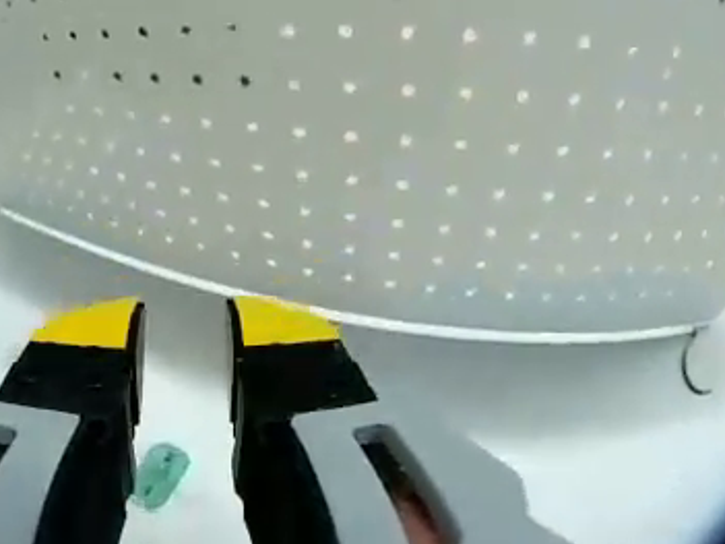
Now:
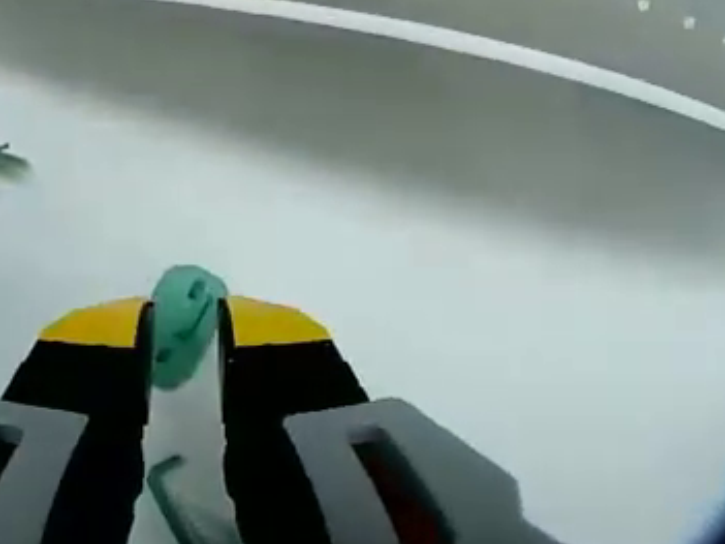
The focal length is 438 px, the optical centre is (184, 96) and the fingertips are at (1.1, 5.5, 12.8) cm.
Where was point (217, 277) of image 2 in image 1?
[186, 453]
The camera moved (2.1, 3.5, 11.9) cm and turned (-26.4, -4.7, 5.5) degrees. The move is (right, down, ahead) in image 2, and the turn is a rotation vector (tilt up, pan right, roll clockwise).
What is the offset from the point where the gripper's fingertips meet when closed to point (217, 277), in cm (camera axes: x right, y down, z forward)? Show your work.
Same point in image 1: (186, 453)
Lens distortion: too large to triangulate
Estimated depth ≈ 14.5 cm
Right of the camera ≈ 1.2 cm
Down from the camera ≈ 6.4 cm
Offset = (right, down, depth) - fingertips = (1.2, 6.4, 14.5) - (1.1, 5.5, 12.8) = (0.1, 0.9, 1.7) cm
Between the fingers? no
